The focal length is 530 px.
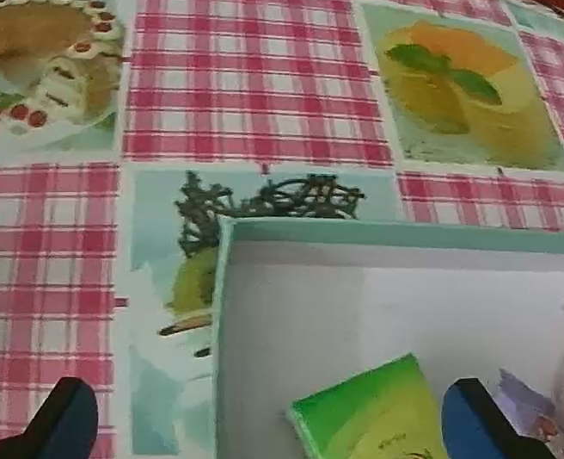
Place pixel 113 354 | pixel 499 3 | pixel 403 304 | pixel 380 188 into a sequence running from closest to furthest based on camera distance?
pixel 113 354
pixel 403 304
pixel 380 188
pixel 499 3

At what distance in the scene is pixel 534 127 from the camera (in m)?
0.274

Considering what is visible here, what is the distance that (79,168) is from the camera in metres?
0.206

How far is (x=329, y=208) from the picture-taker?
221 millimetres

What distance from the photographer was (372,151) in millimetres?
239

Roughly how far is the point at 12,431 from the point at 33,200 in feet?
0.300

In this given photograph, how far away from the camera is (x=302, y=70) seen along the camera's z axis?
25.5 centimetres

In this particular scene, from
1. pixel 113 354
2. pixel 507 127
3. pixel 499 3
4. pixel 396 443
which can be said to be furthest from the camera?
pixel 499 3

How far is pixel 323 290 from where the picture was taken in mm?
200

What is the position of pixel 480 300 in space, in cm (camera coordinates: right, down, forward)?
(8.4, 3.0, 21.2)

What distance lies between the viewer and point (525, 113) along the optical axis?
279 mm

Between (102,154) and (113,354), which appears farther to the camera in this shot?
(102,154)

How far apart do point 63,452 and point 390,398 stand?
10.7 cm

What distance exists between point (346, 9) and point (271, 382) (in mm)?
211

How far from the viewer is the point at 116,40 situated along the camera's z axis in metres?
0.242

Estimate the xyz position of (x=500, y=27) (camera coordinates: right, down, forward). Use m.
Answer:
(0.146, -0.134, 0.312)

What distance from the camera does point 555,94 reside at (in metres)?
0.296

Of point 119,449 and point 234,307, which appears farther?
point 234,307

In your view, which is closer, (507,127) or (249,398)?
(249,398)

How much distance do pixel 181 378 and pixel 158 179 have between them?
0.081m

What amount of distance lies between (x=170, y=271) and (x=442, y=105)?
16.5 centimetres

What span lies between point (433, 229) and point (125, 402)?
129mm

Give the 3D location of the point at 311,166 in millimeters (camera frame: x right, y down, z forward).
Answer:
(13, -27, 228)
